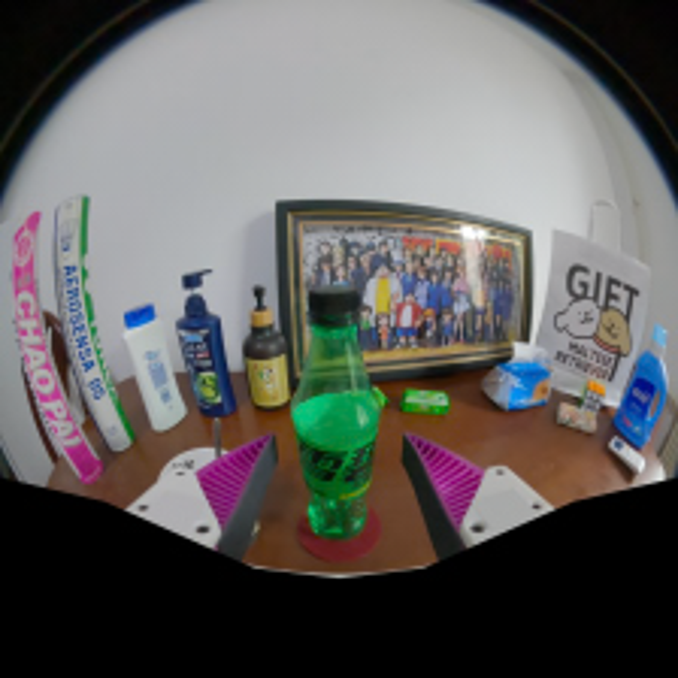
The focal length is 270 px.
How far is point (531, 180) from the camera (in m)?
0.515
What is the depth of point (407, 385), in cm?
52.1
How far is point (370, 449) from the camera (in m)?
0.164
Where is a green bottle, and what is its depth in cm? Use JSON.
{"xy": [334, 407], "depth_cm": 14.8}
